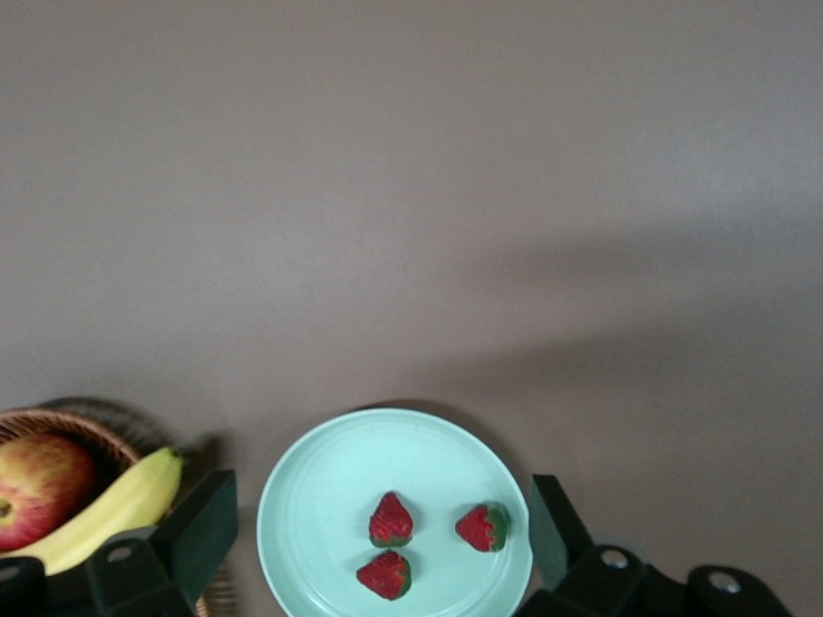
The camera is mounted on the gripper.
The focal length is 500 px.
**Question:** How far do I shift left or right to line up with the plate at [322, 489]?
**Answer:** left by 6.0 cm

**Question:** How far does the TCP still need to travel forward to reach the level of the apple at [40, 482]?
**Answer:** 15.5 cm

**Question:** Distance of the plate at [322, 489] from the lens?
**Answer:** 37.5 cm

**Question:** If the end effector travels 30 cm straight along where it's pointed, does it stop short of the basket at [77, 427]?
**Answer:** no

**Question:** can u tell if the basket at [77, 427] is left or right of gripper
**Answer:** left

